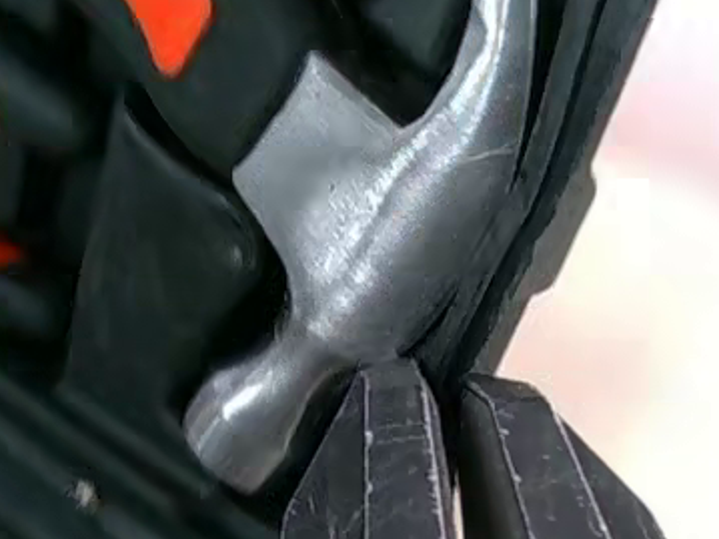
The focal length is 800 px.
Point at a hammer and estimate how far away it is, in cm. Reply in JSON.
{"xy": [377, 209], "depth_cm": 8.4}
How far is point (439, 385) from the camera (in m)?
0.095
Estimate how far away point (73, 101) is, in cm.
9.5
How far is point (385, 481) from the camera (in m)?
0.065
